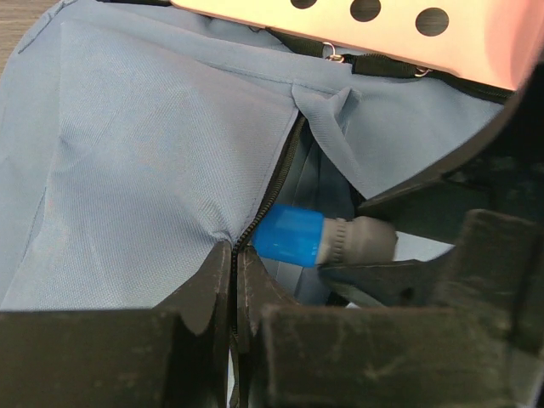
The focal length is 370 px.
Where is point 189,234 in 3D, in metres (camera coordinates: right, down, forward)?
(-0.037, 0.013, 0.160)

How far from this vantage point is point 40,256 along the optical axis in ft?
0.611

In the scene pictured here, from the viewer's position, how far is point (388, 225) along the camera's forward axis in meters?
0.178

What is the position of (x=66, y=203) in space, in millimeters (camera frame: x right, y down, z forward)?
(-113, 0, 192)

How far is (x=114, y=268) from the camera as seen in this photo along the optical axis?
0.539 feet

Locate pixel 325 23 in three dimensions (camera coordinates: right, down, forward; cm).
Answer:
(3.6, -12.4, 25.5)

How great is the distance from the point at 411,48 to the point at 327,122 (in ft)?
0.304

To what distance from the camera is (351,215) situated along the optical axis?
0.793 feet

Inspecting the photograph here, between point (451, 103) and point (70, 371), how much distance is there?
0.907ft

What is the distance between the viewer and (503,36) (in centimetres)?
23.6

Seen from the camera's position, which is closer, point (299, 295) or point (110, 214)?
point (110, 214)

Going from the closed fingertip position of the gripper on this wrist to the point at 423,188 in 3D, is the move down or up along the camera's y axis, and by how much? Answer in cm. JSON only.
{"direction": "up", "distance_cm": 2.5}

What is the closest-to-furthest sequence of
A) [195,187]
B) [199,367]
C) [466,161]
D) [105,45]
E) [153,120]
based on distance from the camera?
1. [199,367]
2. [466,161]
3. [195,187]
4. [153,120]
5. [105,45]

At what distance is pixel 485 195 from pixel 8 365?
5.66 inches

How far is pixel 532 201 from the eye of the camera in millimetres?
127

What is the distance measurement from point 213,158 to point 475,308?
12.4 cm

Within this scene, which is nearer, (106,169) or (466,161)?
(466,161)

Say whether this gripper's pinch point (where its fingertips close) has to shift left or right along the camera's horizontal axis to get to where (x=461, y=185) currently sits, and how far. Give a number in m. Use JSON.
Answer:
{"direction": "right", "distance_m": 0.084}

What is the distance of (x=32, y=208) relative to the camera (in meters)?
0.231

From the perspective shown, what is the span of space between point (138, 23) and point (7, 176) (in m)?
0.139

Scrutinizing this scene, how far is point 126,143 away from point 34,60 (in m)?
0.115

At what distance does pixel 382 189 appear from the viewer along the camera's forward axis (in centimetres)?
24.9

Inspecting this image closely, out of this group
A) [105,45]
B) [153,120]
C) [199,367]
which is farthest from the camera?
[105,45]

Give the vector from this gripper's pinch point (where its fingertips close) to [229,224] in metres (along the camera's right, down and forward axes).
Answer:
(0.000, -0.010, 0.001)

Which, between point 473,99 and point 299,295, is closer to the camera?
point 299,295

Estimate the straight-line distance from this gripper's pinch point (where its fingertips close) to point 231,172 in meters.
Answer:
0.035

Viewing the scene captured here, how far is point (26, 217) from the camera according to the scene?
231 millimetres
